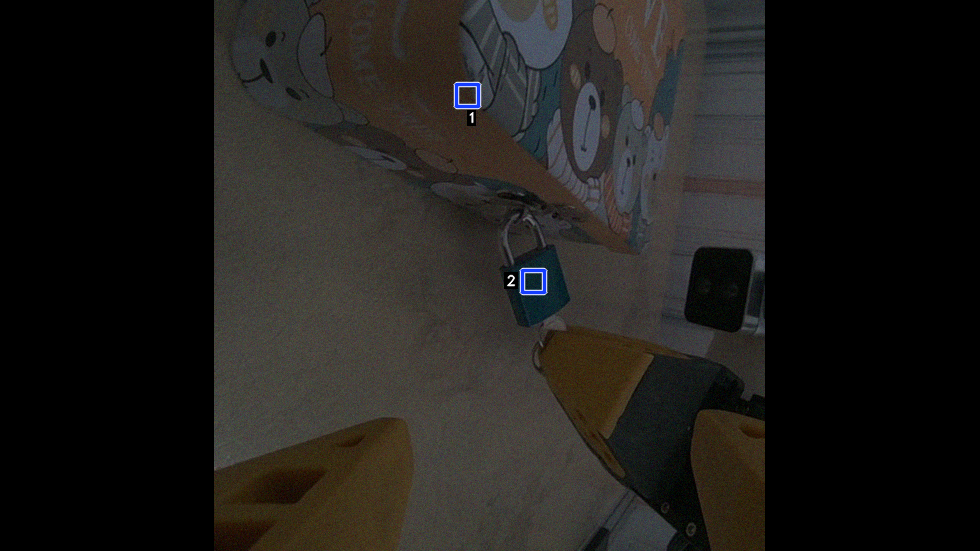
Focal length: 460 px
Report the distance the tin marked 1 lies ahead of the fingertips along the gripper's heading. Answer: ~1.1 inches.
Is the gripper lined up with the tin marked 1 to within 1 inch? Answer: Nope.
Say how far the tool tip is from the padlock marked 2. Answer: ~3.2 inches.
